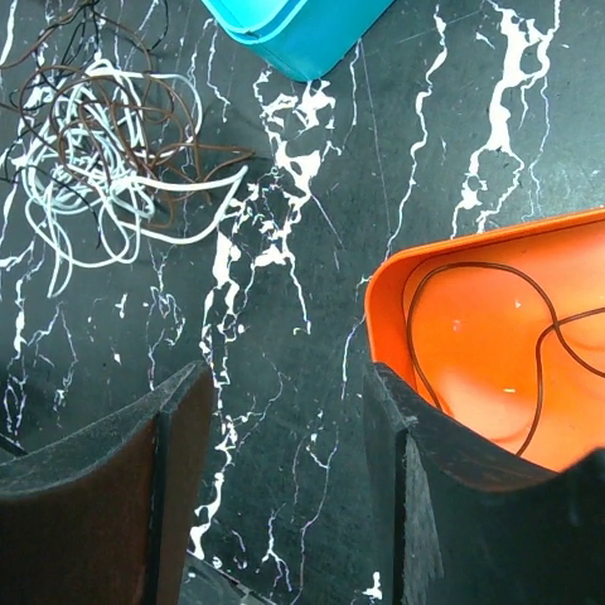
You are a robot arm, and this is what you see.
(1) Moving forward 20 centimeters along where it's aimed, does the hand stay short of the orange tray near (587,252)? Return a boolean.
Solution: False
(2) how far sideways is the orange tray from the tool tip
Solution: Right 12.7 centimeters.
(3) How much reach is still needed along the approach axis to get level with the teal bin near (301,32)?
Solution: 17.2 centimeters.
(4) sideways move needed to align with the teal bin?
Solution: Right 0.5 centimeters.
